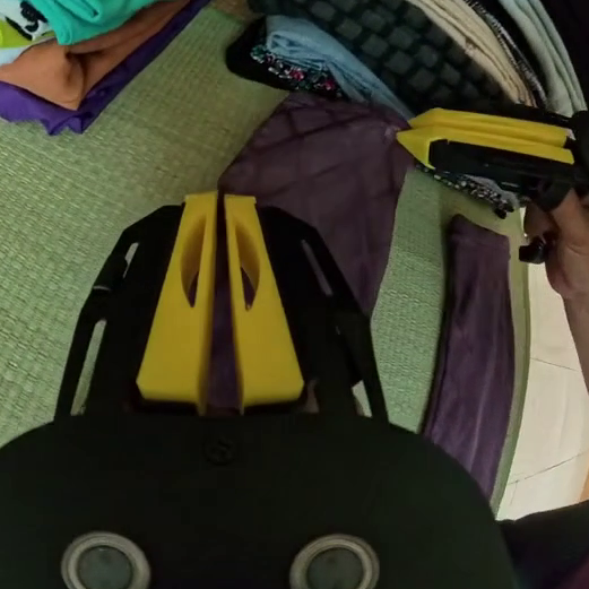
The actual distance between the point at column 302, row 475 and the point at column 201, row 95 is close to 11.6 inches.
The actual distance between the point at column 416, row 286 and the point at column 467, row 430 is close to 5.9 inches.
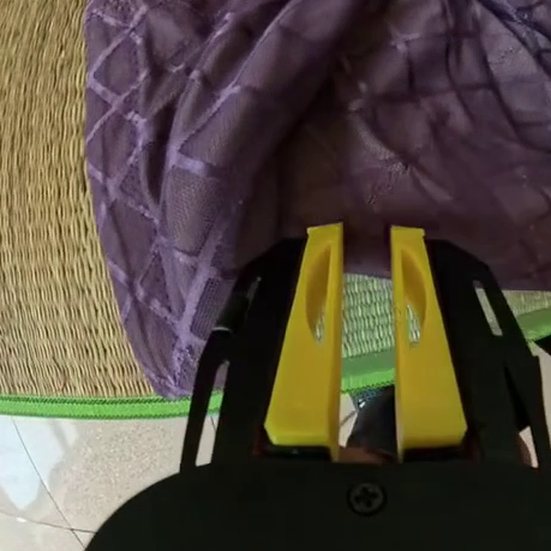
The actual distance between the point at column 174, row 63 and the point at column 473, row 394 is close to 8.4 inches.
The actual distance between the point at column 131, row 281 and the point at column 529, row 330 is close to 11.0 inches.
